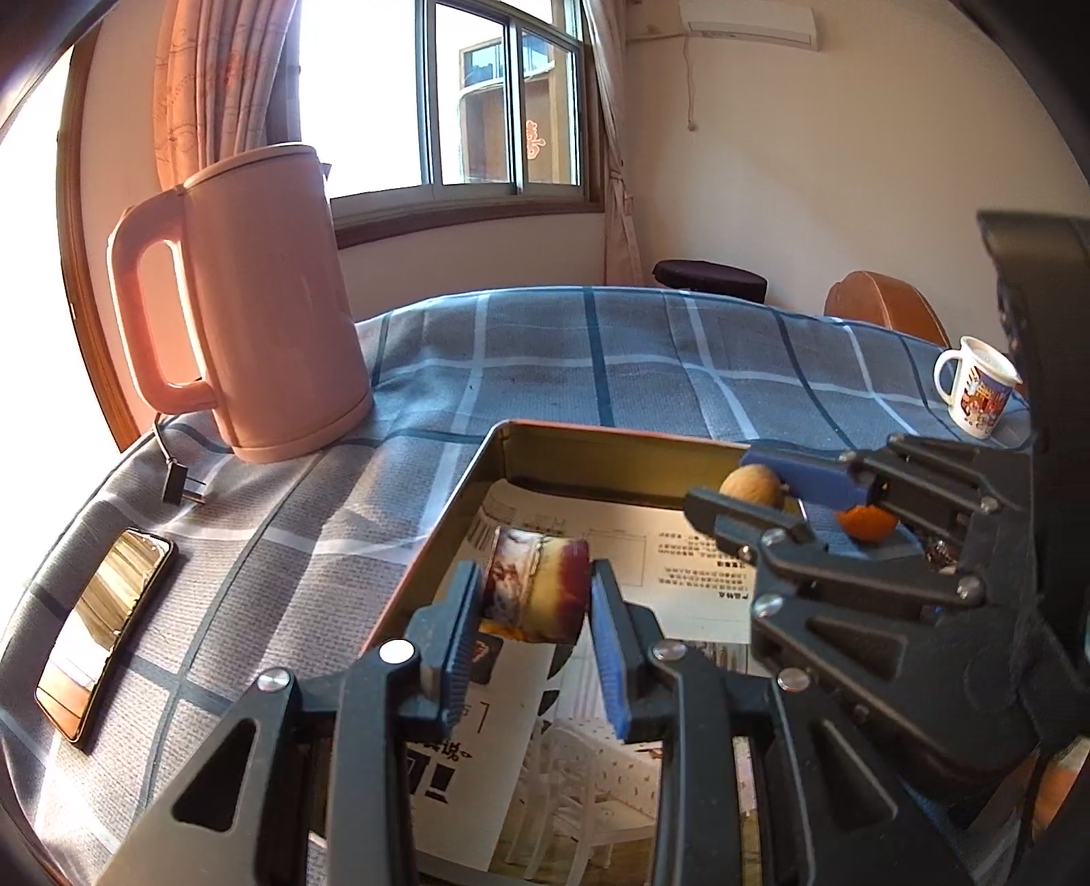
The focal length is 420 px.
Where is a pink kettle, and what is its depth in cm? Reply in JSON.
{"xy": [253, 307], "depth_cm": 22.0}
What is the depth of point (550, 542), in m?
0.117
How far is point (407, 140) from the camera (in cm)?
101.4
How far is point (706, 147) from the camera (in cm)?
170.6
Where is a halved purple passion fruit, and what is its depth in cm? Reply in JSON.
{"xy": [538, 586], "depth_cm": 10.7}
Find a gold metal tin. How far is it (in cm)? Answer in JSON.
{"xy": [579, 443], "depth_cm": 20.9}
